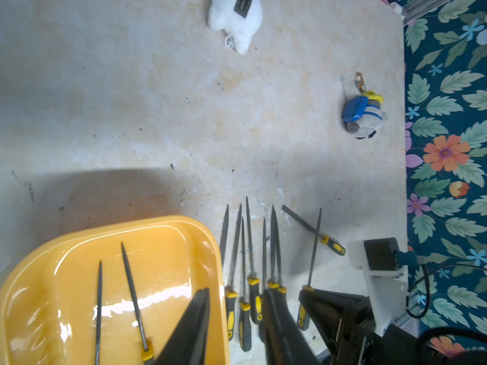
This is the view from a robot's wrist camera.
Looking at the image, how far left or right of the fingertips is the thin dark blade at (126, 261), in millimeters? 129 millimeters to the left.
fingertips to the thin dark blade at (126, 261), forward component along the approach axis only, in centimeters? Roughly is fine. ~10 centimeters.
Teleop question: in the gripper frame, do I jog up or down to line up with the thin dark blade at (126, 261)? Down.
